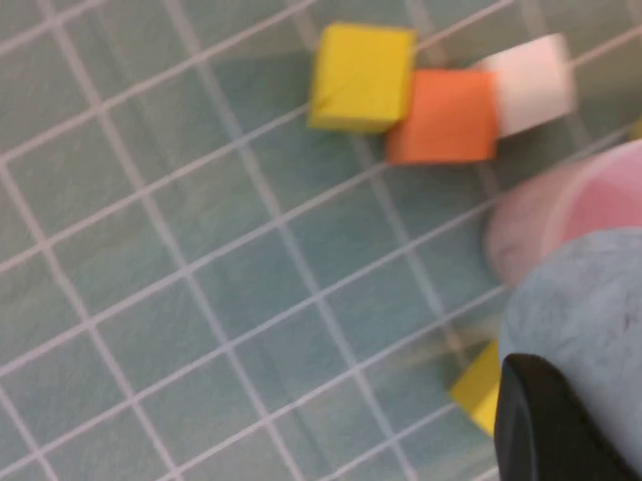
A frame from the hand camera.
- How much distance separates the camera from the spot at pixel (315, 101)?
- roughly 0.250 m
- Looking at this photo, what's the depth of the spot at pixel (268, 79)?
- roughly 0.285 m
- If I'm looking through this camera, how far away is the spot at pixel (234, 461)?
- roughly 0.289 m
